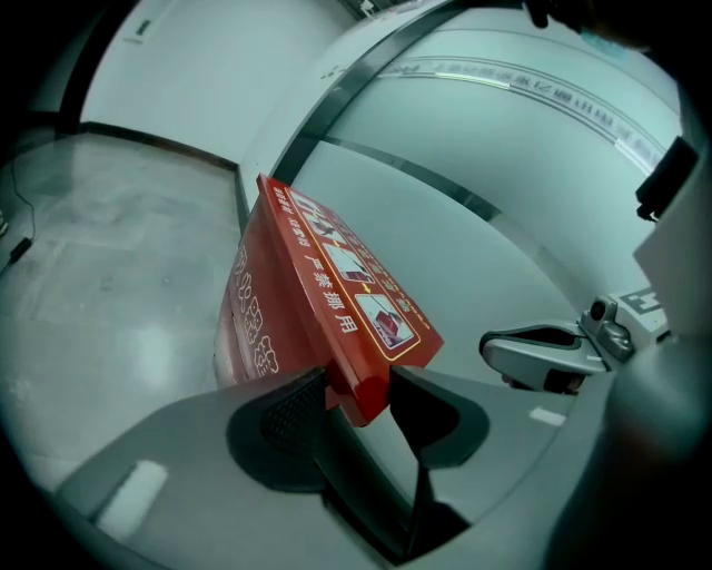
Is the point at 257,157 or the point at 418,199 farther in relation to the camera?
the point at 257,157

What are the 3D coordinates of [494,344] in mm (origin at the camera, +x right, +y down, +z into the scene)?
(112, 49, 107)

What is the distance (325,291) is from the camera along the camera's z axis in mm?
122

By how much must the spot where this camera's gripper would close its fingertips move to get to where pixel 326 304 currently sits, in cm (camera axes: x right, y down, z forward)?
(-2.8, -3.9, 0.5)

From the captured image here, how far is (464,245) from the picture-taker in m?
0.31

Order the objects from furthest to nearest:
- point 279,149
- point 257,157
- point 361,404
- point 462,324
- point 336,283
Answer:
1. point 257,157
2. point 279,149
3. point 462,324
4. point 336,283
5. point 361,404

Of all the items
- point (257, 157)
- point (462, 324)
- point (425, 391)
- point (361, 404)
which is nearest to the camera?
point (425, 391)

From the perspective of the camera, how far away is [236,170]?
1953 mm

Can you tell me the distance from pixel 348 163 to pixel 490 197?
1.601 ft

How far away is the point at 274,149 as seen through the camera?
3.048ft

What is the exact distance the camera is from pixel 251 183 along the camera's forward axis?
114.3 cm

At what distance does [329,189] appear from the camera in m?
0.59

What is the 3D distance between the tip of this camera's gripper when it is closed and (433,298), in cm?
28.9

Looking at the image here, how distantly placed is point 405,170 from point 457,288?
0.35 m

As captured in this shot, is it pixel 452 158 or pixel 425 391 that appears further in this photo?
pixel 452 158

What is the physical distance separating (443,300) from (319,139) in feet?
3.03

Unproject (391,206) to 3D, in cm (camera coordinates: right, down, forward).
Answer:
(9.8, -21.1, 42.8)

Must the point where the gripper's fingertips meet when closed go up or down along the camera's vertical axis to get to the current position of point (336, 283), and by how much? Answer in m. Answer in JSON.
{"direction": "up", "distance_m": 0.054}

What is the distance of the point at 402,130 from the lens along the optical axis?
0.41 metres

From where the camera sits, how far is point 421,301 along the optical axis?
14.32 inches

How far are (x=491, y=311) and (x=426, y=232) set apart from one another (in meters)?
0.22

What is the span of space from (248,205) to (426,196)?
1.27m

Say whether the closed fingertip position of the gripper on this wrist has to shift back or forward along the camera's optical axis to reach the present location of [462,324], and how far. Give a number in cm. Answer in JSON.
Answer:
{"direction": "forward", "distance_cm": 19.5}

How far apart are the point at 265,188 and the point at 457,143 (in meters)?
0.47

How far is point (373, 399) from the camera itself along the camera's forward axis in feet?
0.28

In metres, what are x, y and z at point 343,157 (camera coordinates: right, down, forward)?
(-0.046, -0.498, 0.567)

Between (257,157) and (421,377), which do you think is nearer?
(421,377)
